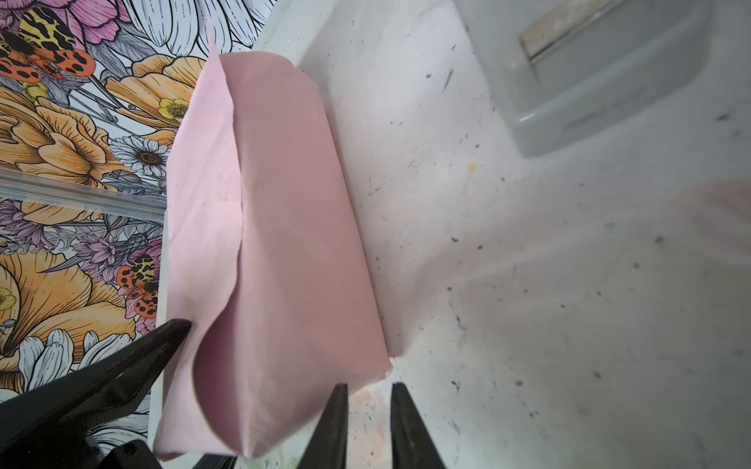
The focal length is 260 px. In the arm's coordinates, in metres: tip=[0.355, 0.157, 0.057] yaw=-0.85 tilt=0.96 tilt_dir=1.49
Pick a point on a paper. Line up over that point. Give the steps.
Paper: at (284, 223)
Where the gripper would land: (433, 371)
Offset right in the picture ≈ -0.048 m
Offset up in the picture ≈ 0.068 m
Picture right, in the arm's axes = (cos(yaw), sin(yaw)) = (cos(-0.85), sin(-0.85)) = (0.660, -0.751)
Picture up, in the arm's axes = (-sin(yaw), cos(yaw)) = (0.751, 0.660)
Move = offset right · picture right + offset up · picture up = -0.048 · (0.660, -0.751) + 0.068 · (0.751, 0.660) = (0.019, 0.081) m
Goal = tip + move = (0.355, 0.157) + (0.019, 0.081) = (0.374, 0.238) m
Distance to move = √(0.019² + 0.081²) = 0.083 m
Lined up to begin with (within 0.02 m)? 0.083 ≥ 0.02, so no
